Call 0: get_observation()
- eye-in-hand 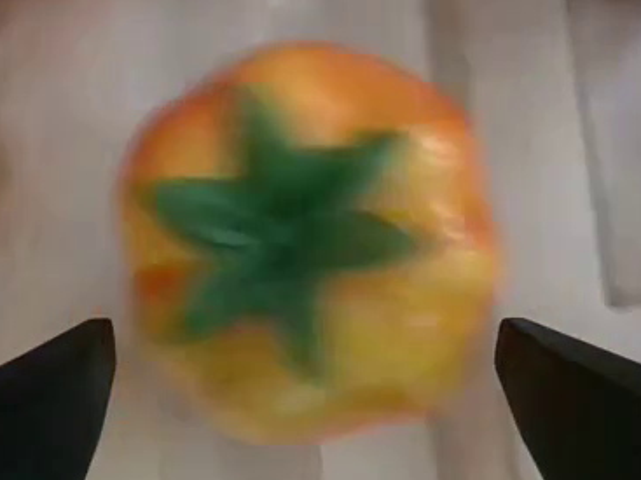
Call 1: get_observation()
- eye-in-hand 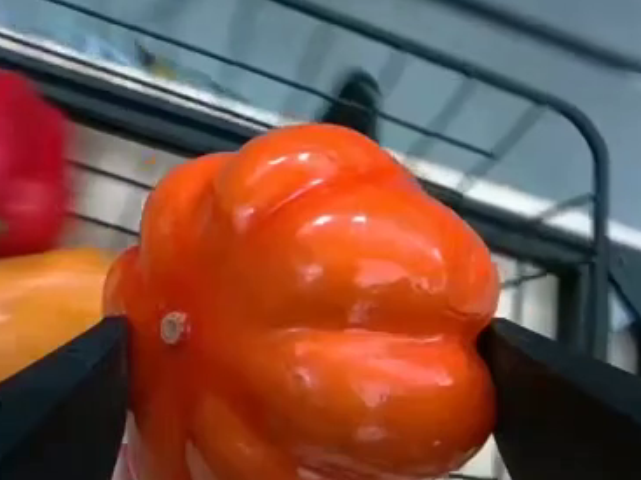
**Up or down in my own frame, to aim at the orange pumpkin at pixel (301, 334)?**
Camera frame says up.

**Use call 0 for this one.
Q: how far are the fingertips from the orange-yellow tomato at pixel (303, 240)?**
approx 28 mm

